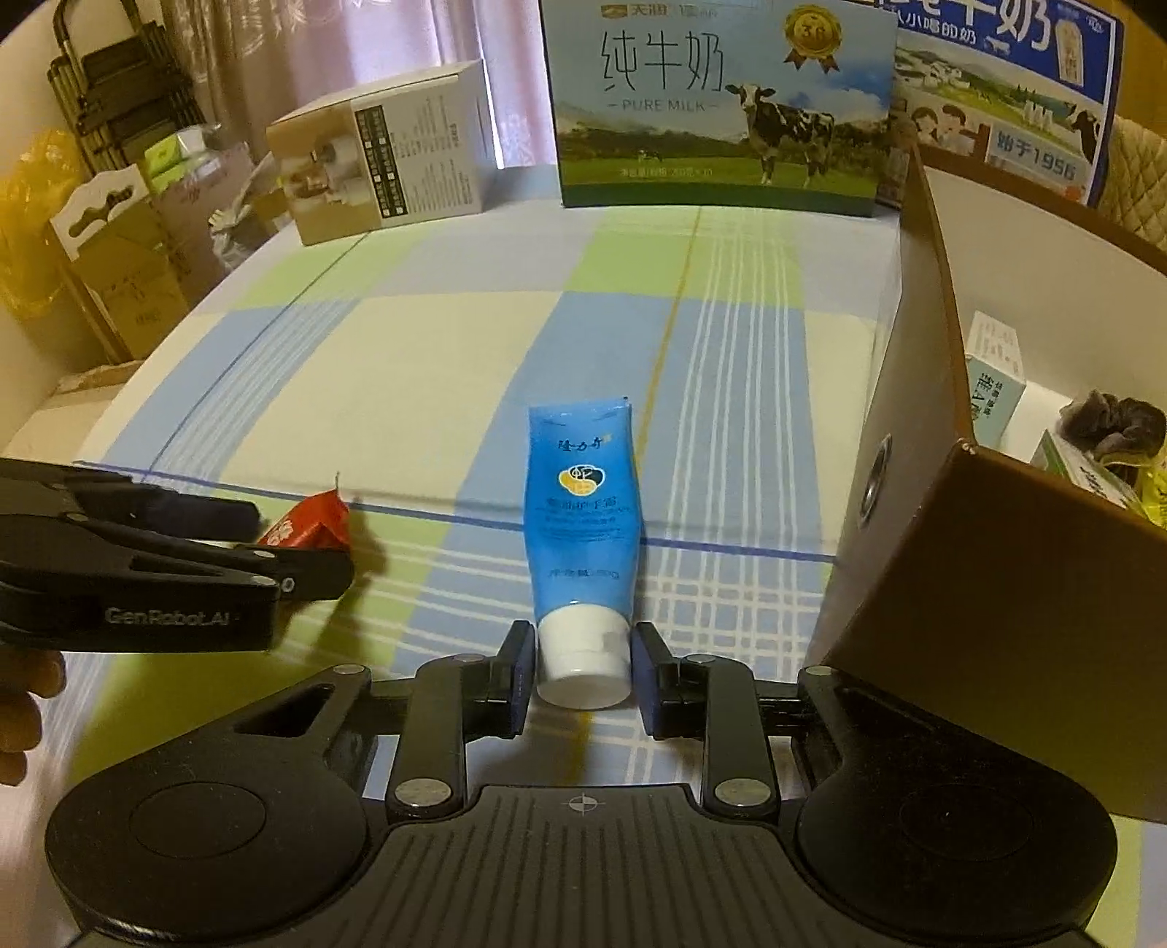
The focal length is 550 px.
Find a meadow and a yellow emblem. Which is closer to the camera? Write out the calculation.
Meadow: at (681, 175), depth ≈ 38.2 cm
Yellow emblem: at (581, 481), depth ≈ 18.3 cm
Compare the depths: 18.3 < 38.2
Answer: yellow emblem
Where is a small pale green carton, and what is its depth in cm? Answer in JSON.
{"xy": [996, 387], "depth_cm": 14.5}
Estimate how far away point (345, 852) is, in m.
0.045
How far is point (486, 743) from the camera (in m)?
0.159
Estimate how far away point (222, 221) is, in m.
0.782
